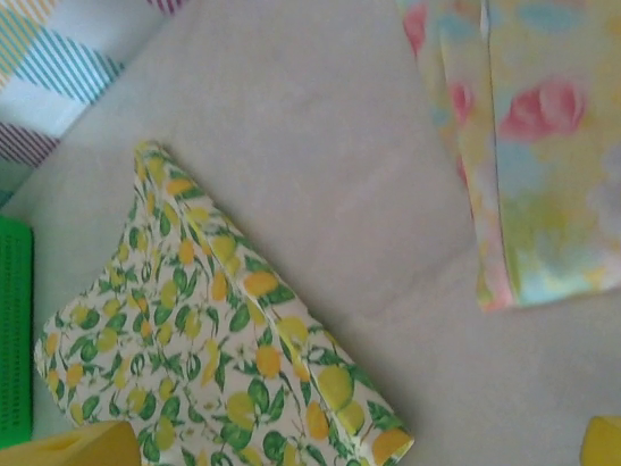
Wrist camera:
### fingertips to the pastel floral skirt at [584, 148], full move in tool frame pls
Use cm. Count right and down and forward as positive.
[8.9, -4.0, 11.0]

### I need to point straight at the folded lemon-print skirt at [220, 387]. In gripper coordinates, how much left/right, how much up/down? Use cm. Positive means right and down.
[-9.3, 13.5]

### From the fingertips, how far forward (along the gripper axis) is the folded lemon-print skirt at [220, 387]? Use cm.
17.6

